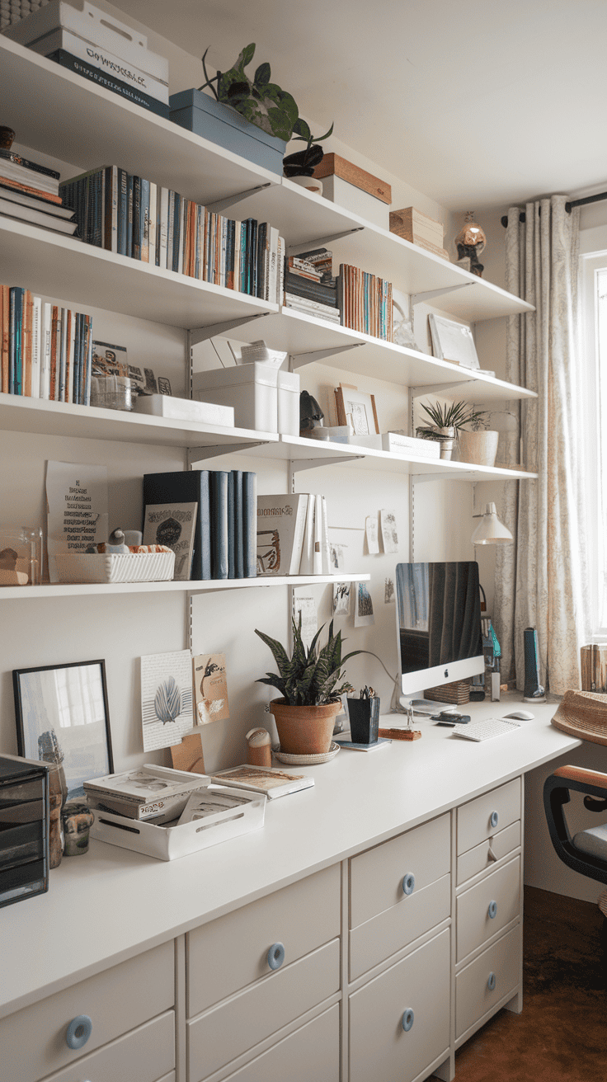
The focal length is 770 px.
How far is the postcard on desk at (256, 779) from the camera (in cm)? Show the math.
Edge pixels: (216, 772), (308, 788)
Actual span ≈ 22.3 cm
Span in the image = √((308 − 216)² + (788 − 772)²) = 93 px
Depth = focal length × actual span ÷ span in the image = 770 × 22.3 ÷ 93 = 184.6 cm
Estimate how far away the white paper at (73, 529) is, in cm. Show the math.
Edge pixels: (56, 461), (59, 582)
Actual span ≈ 26.6 cm
Span in the image = √((59 − 56)² + (582 − 461)²) = 121 px
Depth = focal length × actual span ÷ span in the image = 770 × 26.6 ÷ 121 = 169.3 cm
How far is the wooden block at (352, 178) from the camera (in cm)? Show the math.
Edge pixels: (315, 167), (391, 194)
Actual span ≈ 23.0 cm
Span in the image = √((391 − 315)² + (194 − 167)²) = 81 px
Depth = focal length × actual span ÷ span in the image = 770 × 23.0 ÷ 81 = 218.6 cm
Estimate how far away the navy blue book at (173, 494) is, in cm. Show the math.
Edge pixels: (175, 471), (177, 580)
Actual span ≈ 24.5 cm
Span in the image = √((177 − 175)² + (580 − 471)²) = 109 px
Depth = focal length × actual span ÷ span in the image = 770 × 24.5 ÷ 109 = 173.1 cm
